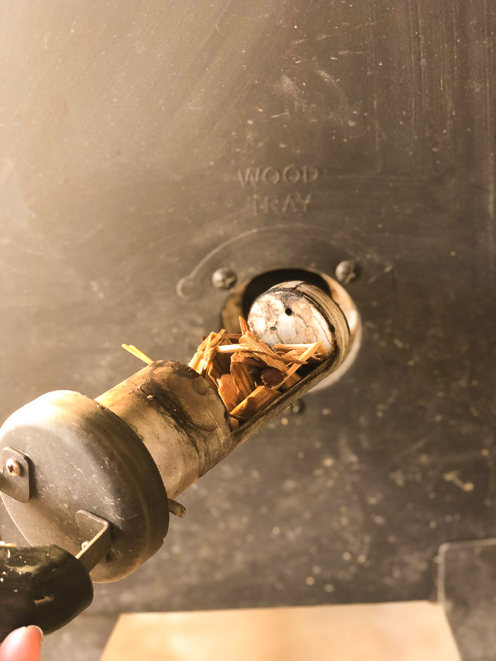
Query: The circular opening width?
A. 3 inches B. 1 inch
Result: A
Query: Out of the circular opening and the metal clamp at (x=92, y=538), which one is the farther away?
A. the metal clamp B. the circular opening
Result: B
